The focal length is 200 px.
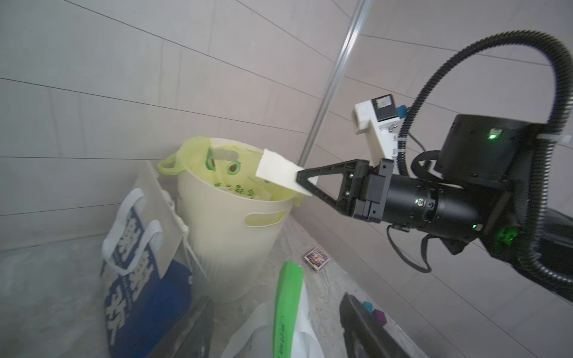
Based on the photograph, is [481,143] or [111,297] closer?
[481,143]

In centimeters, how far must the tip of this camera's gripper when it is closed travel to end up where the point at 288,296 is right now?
16.0

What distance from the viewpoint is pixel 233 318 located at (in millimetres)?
454

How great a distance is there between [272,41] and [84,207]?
0.618m

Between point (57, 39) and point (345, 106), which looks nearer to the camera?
point (57, 39)

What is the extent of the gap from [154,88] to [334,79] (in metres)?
0.584

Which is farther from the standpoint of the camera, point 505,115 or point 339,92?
point 339,92

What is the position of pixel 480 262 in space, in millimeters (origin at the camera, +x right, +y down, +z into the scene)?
(508, 176, 500)

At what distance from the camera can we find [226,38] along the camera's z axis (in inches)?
18.81

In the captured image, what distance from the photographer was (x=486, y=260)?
1.614ft

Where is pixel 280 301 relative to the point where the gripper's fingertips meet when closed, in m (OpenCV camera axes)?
(0.002, 0.072, 0.135)

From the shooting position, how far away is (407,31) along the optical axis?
1.878ft

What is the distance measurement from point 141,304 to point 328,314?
1.475 ft

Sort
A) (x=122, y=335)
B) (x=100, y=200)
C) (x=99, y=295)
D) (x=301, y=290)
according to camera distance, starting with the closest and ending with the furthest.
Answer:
(x=301, y=290), (x=122, y=335), (x=99, y=295), (x=100, y=200)

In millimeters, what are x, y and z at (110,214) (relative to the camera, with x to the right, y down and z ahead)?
(-441, 64, 525)

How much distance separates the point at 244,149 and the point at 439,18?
0.603m

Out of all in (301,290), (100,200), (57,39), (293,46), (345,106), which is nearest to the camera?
(301,290)

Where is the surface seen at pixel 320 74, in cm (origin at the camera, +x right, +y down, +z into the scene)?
(14.7, -37.7, 70.5)

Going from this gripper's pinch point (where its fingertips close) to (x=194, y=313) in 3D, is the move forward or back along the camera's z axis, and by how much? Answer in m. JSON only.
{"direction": "back", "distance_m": 0.017}

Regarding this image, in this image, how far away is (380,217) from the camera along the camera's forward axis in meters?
0.226

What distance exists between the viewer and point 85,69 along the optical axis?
37.3 centimetres

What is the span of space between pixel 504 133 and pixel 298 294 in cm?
26.1

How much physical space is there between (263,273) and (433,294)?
0.496 metres

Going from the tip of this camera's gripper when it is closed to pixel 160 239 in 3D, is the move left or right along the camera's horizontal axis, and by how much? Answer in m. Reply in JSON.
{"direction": "left", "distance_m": 0.170}

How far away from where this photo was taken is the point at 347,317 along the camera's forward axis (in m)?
0.086

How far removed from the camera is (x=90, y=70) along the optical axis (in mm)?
377

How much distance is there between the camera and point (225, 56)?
49.6cm
